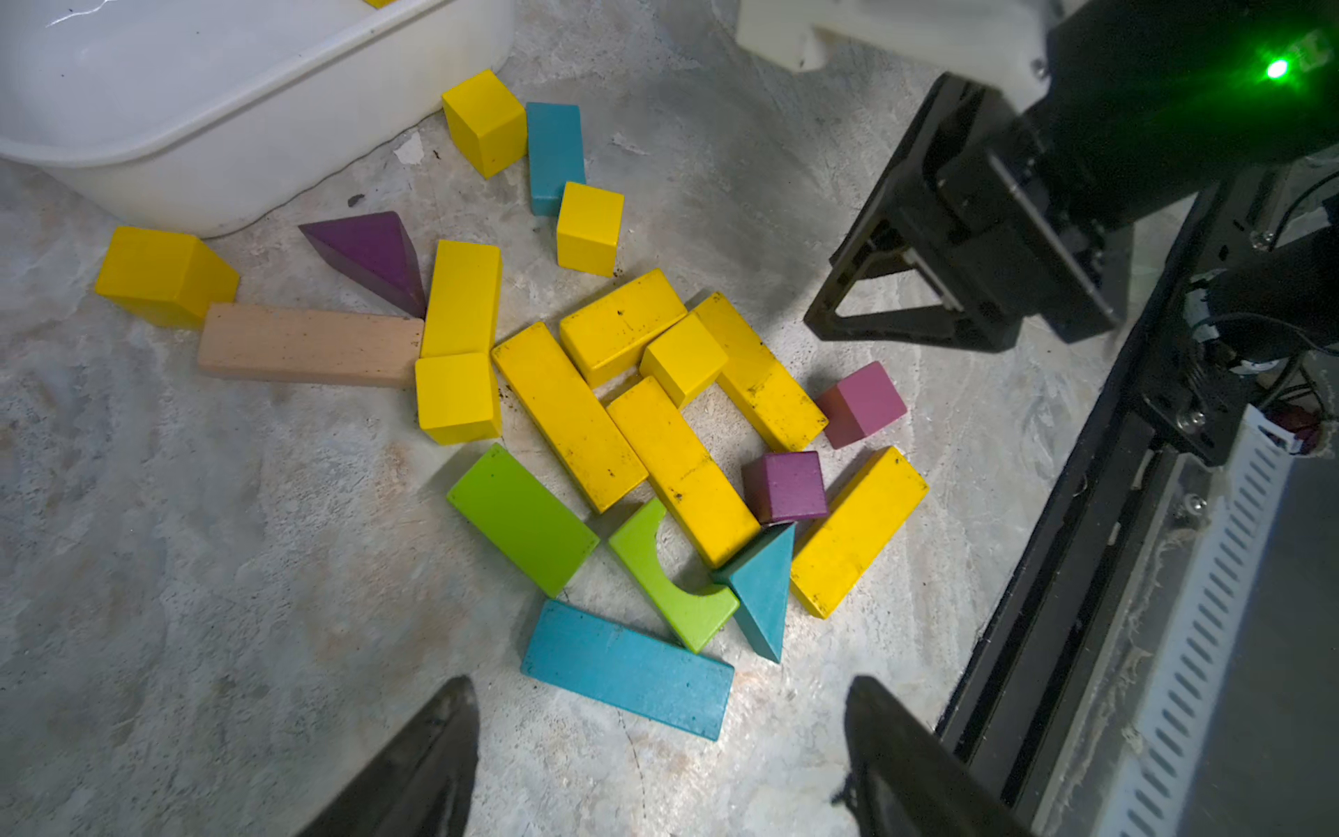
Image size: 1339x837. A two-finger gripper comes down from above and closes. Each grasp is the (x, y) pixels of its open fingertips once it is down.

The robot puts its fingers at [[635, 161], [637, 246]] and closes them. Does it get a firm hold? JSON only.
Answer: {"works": false, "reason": "slips"}

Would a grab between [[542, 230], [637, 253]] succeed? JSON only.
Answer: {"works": true}

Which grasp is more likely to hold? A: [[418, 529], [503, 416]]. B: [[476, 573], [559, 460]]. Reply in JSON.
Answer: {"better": "B", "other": "blocked"}

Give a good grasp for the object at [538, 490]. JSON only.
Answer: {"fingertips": [[487, 571], [568, 477]]}

